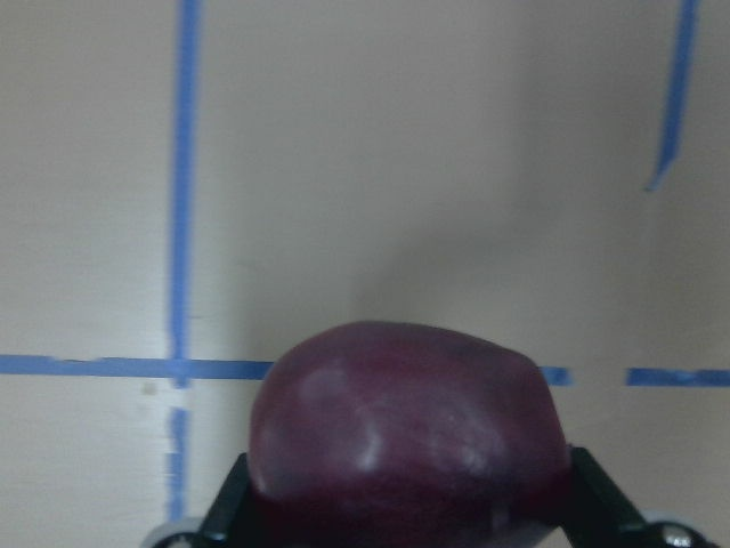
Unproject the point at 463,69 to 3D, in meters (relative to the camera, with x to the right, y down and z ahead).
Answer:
(0.047, -0.102, 0.261)

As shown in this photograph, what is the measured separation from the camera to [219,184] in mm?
266

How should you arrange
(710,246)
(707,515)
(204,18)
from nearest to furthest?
(204,18) < (710,246) < (707,515)

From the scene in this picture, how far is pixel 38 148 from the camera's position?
26.1cm

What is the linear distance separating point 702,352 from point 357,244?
0.197 metres

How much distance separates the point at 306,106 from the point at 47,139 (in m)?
0.129

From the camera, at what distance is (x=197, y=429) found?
0.941 ft

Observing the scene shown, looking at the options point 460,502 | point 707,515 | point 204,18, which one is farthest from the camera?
point 707,515

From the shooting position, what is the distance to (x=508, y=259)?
10.89 inches

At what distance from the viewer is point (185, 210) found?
0.268 meters

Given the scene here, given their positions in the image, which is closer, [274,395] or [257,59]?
[274,395]

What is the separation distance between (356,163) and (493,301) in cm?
10.2

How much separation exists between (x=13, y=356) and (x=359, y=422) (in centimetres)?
22.9

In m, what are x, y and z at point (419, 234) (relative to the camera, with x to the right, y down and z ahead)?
(0.026, -0.021, 0.273)

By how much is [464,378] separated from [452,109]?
0.164 meters

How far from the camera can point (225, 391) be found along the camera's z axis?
28.4 cm

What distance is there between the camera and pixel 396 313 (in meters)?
0.280

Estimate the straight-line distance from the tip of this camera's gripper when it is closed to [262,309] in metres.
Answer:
0.141

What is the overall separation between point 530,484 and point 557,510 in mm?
12

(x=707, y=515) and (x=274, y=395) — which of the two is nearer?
(x=274, y=395)

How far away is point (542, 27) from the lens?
0.848 ft

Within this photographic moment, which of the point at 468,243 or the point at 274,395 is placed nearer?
the point at 274,395

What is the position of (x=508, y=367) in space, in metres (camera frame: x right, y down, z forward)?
(0.042, 0.027, 0.160)

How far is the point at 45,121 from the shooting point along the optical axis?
25.9 centimetres

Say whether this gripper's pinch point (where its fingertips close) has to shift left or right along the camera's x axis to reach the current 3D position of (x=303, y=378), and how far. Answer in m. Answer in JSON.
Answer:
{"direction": "left", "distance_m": 0.031}

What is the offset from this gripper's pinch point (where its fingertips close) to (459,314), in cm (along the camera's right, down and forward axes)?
(3.6, -3.7, 12.0)

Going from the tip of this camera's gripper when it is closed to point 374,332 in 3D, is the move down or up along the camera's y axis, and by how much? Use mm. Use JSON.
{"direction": "up", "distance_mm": 41}
